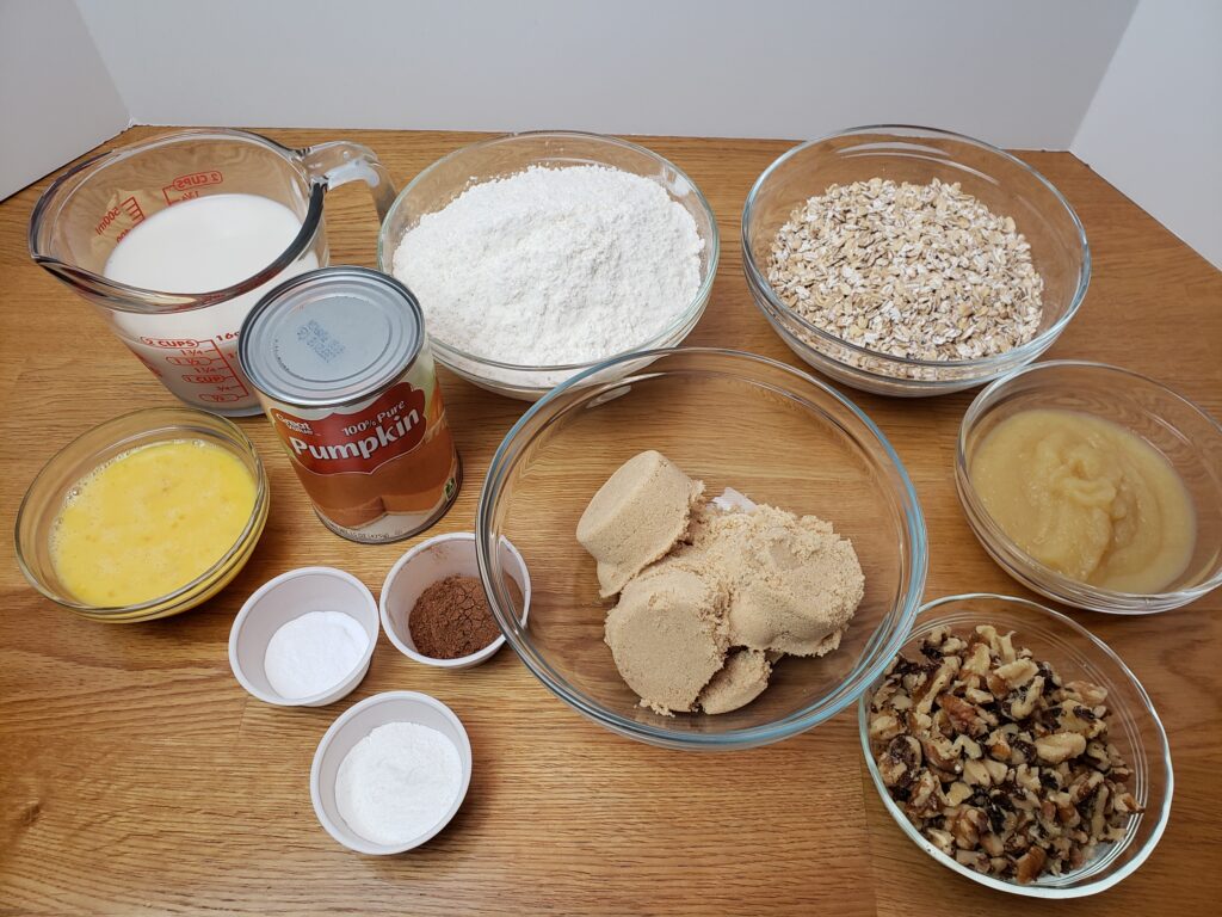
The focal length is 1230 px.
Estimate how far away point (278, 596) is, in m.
0.574
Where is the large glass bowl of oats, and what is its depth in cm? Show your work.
Pixel: (913, 259)
Endpoints: (742, 235), (1086, 284)
Span in pixels = sqrt((1086 - 742)**2 + (284 - 235)**2) = 347 px
Actual span ~ 18.7 cm
Distance from the camera = focal length * actual span / span in pixels = 1230 * 18.7 / 347 = 66.3 cm
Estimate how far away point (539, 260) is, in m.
0.620
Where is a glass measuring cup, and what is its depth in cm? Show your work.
Pixel: (171, 182)
Endpoints: (81, 294), (376, 157)
Span in pixels = sqrt((376 - 81)**2 + (294 - 157)**2) = 325 px
Actual span ~ 16.3 cm
Distance from the camera = focal length * actual span / span in pixels = 1230 * 16.3 / 325 = 61.7 cm
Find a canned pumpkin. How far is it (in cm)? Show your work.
Pixel: (353, 401)
Endpoints: (302, 274), (409, 536)
Span in pixels = sqrt((409 - 302)**2 + (536 - 274)**2) = 283 px
Actual span ~ 12.0 cm
Distance from the camera = focal length * actual span / span in pixels = 1230 * 12.0 / 283 = 52.2 cm
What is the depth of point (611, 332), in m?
0.614
